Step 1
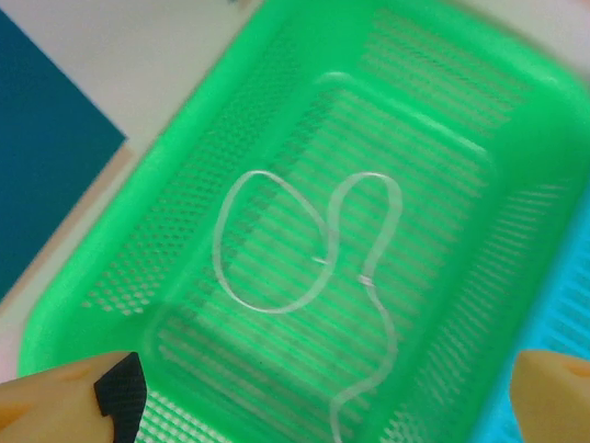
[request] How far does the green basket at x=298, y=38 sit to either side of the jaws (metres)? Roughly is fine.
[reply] 0.02 m left
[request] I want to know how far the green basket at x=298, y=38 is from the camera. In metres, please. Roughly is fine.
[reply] ~0.33 m
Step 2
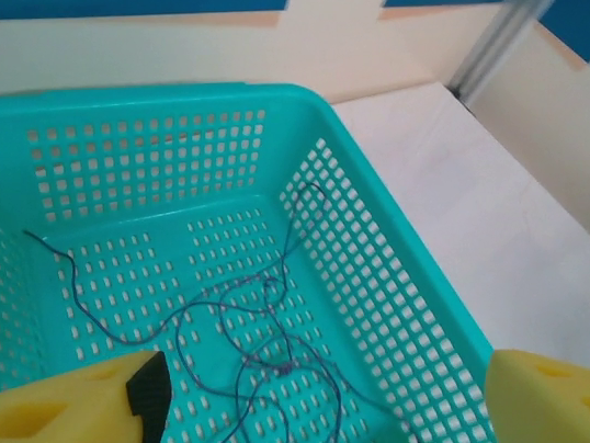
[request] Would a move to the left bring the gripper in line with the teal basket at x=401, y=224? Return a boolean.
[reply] false
